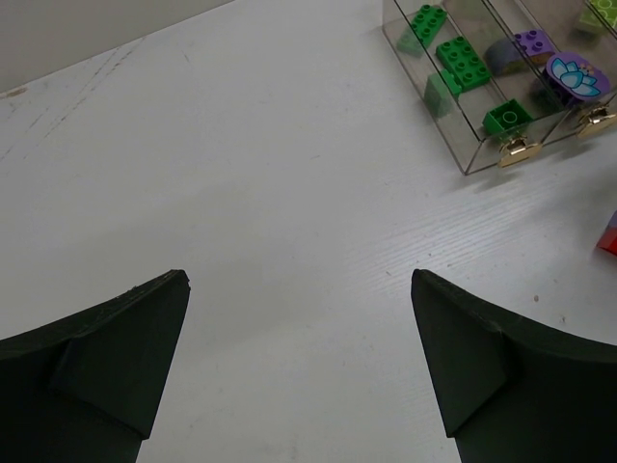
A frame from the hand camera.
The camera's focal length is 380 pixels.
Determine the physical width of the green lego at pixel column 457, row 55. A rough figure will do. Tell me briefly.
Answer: About 3cm.
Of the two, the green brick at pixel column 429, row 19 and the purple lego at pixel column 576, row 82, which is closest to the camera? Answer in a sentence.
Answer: I'd say the purple lego.
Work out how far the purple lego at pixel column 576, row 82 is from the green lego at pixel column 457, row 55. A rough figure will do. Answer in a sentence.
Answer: I get 12cm.
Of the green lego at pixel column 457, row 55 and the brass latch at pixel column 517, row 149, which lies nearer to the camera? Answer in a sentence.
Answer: It looks like the brass latch is nearer.
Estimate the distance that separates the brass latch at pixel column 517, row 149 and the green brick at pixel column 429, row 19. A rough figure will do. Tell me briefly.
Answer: ~20cm
